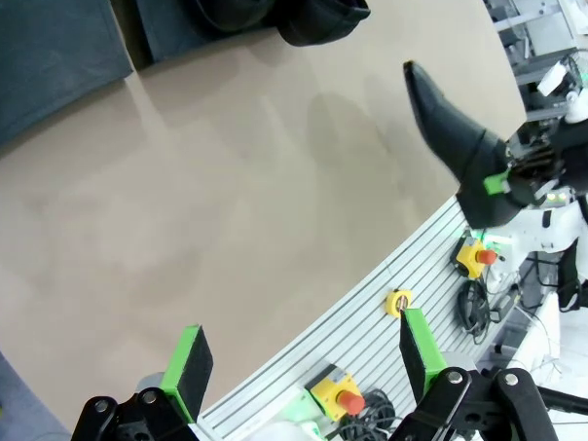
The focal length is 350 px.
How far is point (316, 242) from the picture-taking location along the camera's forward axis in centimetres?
47.0

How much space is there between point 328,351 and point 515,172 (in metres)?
0.471

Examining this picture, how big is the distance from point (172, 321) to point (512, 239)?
85.3 cm

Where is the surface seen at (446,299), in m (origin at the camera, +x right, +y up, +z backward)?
(0.394, -0.203, -0.841)

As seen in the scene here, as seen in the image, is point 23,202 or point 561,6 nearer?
point 23,202

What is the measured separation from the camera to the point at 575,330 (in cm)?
248.2

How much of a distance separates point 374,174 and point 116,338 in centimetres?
41.5

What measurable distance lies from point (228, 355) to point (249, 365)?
3.3 centimetres

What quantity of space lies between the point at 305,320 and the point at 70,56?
41.4 cm

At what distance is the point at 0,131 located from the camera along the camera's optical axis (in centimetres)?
22.5

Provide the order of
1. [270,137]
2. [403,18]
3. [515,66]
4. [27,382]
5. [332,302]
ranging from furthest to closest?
[515,66] > [403,18] > [332,302] > [270,137] > [27,382]

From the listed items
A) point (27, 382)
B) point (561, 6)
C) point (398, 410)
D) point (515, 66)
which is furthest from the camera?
point (515, 66)

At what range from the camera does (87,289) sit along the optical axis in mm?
325

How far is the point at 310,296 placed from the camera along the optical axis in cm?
46.6

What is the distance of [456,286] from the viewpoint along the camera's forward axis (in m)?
0.857

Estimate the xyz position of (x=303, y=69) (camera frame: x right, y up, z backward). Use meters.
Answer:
(0.012, 0.208, -0.457)

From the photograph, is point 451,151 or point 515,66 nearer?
point 451,151

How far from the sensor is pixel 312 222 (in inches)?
18.36

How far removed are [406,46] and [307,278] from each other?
447mm

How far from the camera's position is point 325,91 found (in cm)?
47.6

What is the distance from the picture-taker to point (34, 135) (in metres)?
0.292

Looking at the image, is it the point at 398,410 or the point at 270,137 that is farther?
the point at 398,410

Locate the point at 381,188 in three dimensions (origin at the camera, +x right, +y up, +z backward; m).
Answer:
(0.133, 0.050, -0.529)
